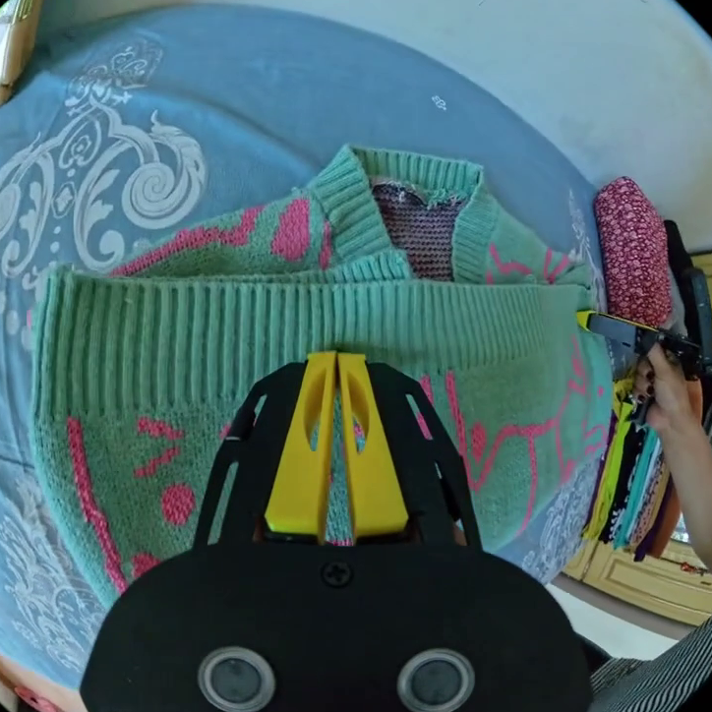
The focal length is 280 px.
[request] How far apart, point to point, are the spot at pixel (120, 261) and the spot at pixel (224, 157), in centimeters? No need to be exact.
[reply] Estimated: 14 cm.
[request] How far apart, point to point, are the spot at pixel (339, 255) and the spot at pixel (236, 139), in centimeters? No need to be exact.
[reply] Estimated: 16 cm.
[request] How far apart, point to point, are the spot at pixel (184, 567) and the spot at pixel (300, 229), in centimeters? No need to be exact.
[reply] Estimated: 22 cm.
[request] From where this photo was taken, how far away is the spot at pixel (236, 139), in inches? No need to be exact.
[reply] I'd say 8 in.
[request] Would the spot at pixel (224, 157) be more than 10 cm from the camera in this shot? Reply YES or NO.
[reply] YES
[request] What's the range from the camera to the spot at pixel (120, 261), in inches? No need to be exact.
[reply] It's roughly 7 in from the lens.
